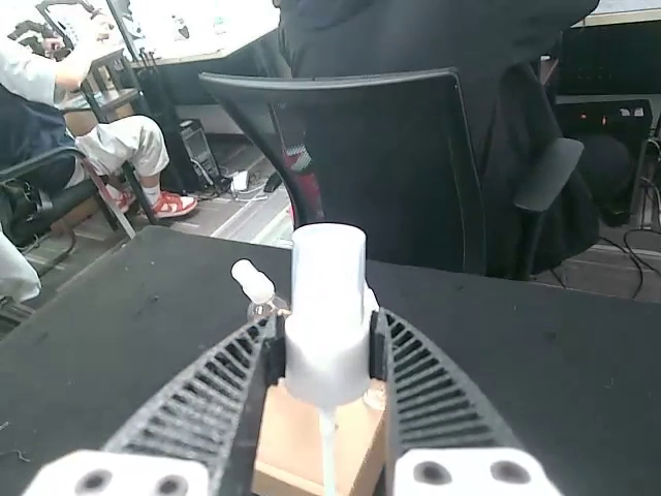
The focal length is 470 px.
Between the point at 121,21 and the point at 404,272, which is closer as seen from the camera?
the point at 404,272

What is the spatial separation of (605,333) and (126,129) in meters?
1.853

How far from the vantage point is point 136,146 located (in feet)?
6.111

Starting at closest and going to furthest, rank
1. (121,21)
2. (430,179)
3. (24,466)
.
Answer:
(24,466), (430,179), (121,21)

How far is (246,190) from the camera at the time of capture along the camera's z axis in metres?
2.264

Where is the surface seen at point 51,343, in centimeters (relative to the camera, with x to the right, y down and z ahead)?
(-32.5, 12.0, 56.0)

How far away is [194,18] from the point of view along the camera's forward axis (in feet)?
6.910

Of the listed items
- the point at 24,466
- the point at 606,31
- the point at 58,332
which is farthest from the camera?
the point at 606,31

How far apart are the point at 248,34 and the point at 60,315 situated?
67.53 inches

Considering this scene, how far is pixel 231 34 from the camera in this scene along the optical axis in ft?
6.921

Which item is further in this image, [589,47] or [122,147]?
[122,147]

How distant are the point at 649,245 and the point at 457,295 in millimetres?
1173

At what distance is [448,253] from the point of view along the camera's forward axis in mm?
733

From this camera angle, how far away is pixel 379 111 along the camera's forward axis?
59.7 cm

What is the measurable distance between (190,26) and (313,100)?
180.6cm

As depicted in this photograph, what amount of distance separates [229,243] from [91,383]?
23.8cm

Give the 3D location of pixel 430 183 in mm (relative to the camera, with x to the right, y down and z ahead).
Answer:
(150, -83, 656)

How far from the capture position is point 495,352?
41.3 cm

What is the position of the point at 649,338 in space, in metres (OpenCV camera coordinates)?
(0.272, 0.080, 0.391)

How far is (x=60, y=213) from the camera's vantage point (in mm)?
1769

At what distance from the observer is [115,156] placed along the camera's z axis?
1.840m

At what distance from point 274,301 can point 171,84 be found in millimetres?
2227

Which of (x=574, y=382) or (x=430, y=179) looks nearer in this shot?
(x=574, y=382)
